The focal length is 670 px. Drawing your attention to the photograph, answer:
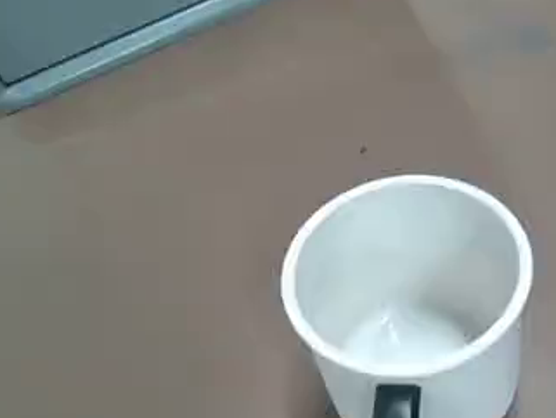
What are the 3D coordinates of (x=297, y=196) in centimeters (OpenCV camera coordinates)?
(1.3, -0.7, 41.2)

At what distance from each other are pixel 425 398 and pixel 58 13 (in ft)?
1.40

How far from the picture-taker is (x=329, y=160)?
16.87 inches

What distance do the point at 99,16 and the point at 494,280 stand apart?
396mm

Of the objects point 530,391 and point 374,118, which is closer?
point 530,391

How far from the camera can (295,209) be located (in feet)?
1.33

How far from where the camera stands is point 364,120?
0.45 meters

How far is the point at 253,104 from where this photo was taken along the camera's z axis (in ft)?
1.60

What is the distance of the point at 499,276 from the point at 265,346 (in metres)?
0.13

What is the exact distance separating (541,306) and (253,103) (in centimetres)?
25.8

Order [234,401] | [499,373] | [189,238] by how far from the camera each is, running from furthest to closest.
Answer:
[189,238] > [234,401] > [499,373]

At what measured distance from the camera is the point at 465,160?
0.40 meters

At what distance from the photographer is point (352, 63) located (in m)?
0.50

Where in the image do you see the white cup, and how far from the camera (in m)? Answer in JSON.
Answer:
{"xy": [414, 300], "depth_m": 0.320}

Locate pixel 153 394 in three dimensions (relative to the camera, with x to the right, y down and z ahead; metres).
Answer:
(-0.061, 0.092, 0.339)

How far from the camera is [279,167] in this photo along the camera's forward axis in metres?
0.43

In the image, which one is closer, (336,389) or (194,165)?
(336,389)

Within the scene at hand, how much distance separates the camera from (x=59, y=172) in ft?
1.59
